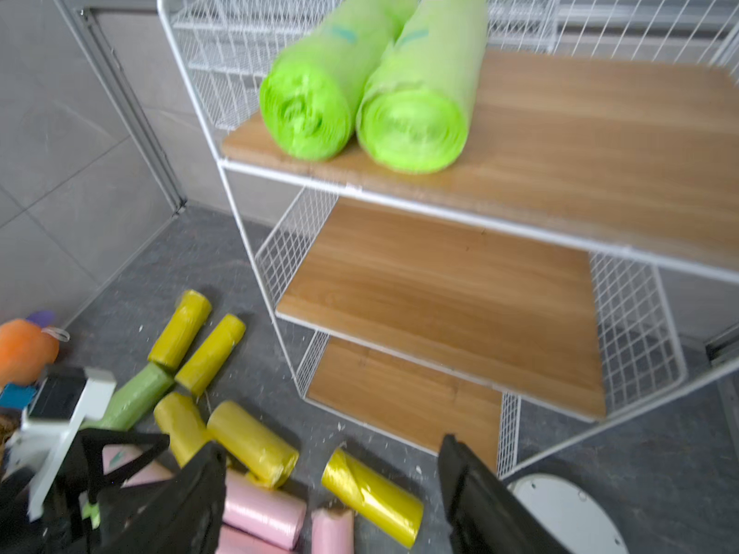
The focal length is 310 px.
toward the lime green crinkly plastic roll at <313, 85>, the camera-relative depth direction for the yellow roll at <368, 493>: closer
toward the lime green crinkly plastic roll at <313, 85>, the camera-relative depth direction for the pink roll at <331, 524>: closer
Looking at the yellow roll at <368, 493>, you'd find the gripper off to the left in this shot.
In the image, the sideways direction away from the lime green crinkly plastic roll at <313, 85> for the gripper is right.
For the yellow roll at <368, 493> versus the lime green crinkly plastic roll at <313, 85> in the camera frame, the vertical direction is down.
